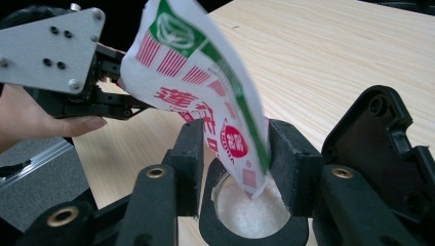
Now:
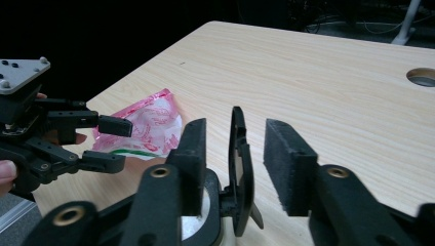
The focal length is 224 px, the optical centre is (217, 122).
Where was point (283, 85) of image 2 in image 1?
[358, 67]
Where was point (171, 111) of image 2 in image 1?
[223, 78]
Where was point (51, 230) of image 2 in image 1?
on the gripper
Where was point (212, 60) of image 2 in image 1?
[271, 28]
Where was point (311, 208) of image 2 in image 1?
on the gripper
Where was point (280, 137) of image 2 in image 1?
on the gripper
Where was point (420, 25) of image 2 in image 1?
out of view
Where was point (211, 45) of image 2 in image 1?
[270, 10]
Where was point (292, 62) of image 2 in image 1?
[371, 41]
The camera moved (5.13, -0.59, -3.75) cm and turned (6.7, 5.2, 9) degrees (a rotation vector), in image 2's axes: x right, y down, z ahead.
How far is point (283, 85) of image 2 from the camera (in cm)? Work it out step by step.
Match in image 1: (358, 67)
Lens distortion: small
Corrected for the turn = (358, 67) rotated by (-6.7, -5.2, -9) degrees = (321, 78)
Parallax in x = 321 - 283 = 38 px
Pixels from centre = 321 - 217 = 104 px
Depth = (focal length * move right - pixels from centre * move ahead) / parallax = (224 * 5.13 - 104 * (-3.75)) / 38 = (1149.12 - (-390)) / 38 = 1539.12 / 38 = 40.5 cm
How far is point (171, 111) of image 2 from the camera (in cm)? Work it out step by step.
Match in image 1: (223, 78)
Lens distortion: small
Corrected for the turn = (223, 78) rotated by (-6.7, -5.2, -9) degrees = (198, 106)
Parallax in x = 198 - 171 = 27 px
Pixels from centre = 198 - 217 = -19 px
Depth = (focal length * move right - pixels from centre * move ahead) / parallax = (224 * 5.13 - (-19) * (-3.75)) / 27 = (1149.12 - 71.25) / 27 = 1077.87 / 27 = 39.9 cm
